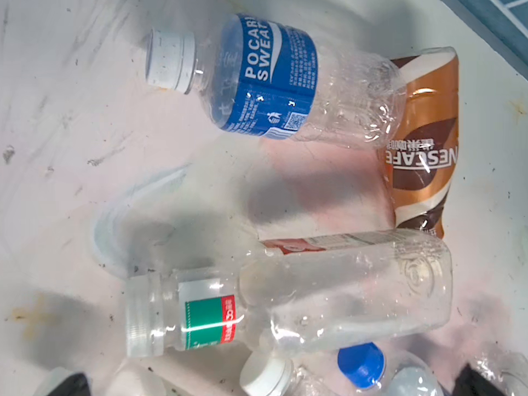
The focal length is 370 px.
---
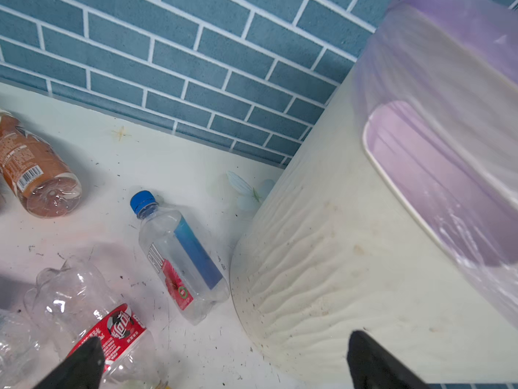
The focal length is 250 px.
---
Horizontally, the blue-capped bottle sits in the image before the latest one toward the right.
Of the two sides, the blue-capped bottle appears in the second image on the left.
